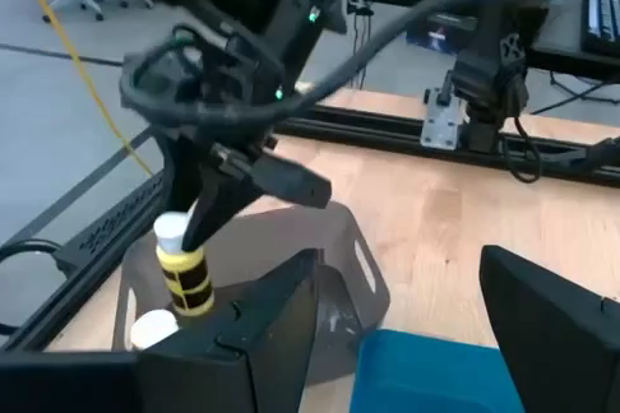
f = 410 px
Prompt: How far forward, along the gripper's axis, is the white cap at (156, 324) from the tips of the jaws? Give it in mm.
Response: 121 millimetres

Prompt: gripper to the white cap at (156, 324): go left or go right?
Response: Left

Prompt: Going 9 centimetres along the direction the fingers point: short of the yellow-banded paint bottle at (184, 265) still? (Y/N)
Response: Y

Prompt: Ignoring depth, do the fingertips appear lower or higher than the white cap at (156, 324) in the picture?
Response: Higher

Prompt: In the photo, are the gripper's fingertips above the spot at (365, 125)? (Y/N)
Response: N

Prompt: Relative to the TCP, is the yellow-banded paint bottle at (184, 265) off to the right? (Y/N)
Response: N

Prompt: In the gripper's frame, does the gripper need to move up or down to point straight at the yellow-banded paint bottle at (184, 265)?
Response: Down

